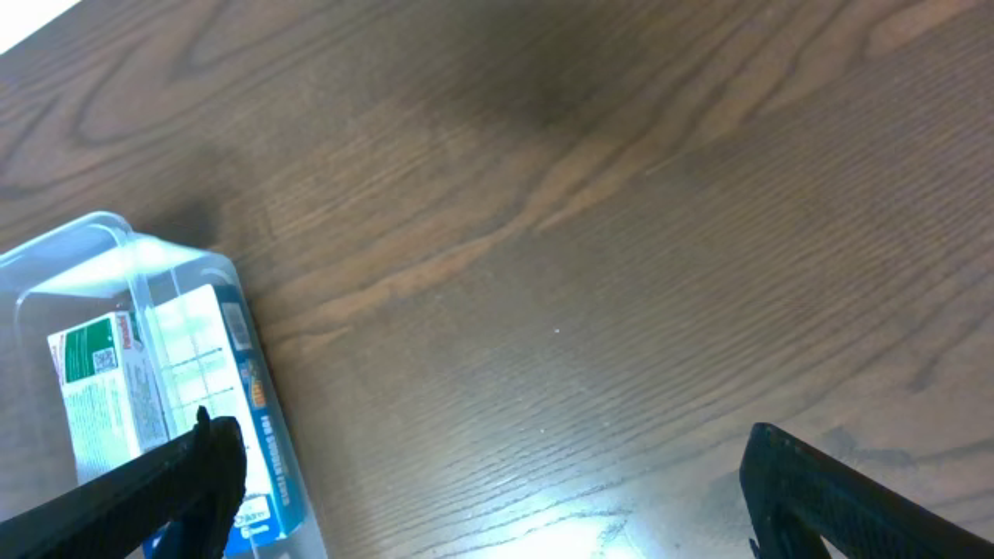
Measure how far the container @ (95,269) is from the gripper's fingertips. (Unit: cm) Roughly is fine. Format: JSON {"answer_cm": 35}
